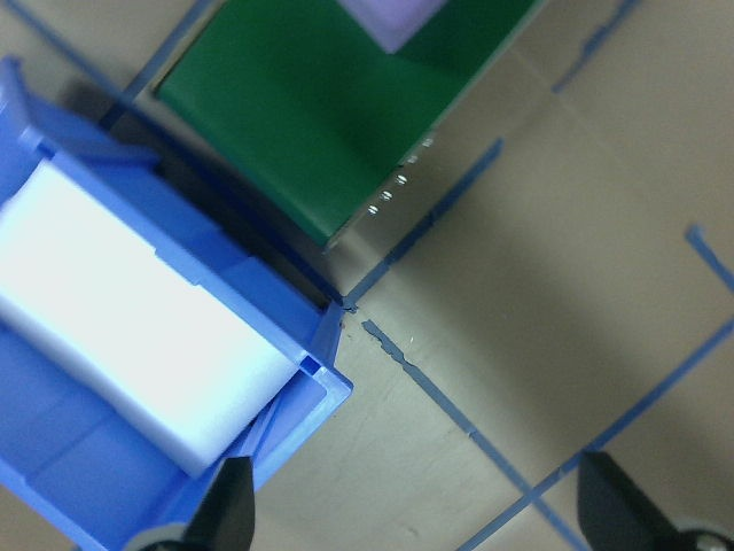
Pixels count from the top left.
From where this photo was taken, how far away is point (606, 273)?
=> approximately 43.3 centimetres
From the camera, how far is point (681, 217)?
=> approximately 42.2 centimetres
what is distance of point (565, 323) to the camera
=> approximately 44.2 centimetres
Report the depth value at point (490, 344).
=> approximately 44.7 centimetres
